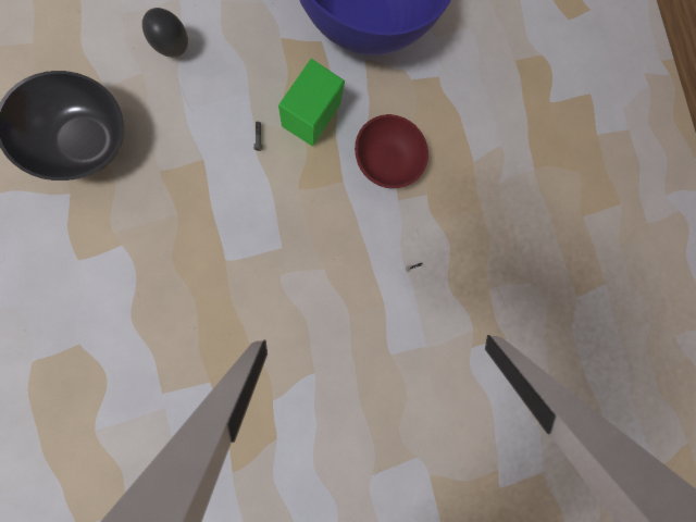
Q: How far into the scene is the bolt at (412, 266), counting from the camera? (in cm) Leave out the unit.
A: 33.1
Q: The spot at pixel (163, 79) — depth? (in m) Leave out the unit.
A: 0.312
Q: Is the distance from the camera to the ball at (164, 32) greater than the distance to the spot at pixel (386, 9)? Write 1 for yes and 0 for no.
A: 0
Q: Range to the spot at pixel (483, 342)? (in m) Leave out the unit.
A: 0.342
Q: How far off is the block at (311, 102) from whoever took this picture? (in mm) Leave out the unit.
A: 289
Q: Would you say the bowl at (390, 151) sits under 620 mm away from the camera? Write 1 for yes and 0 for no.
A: 1
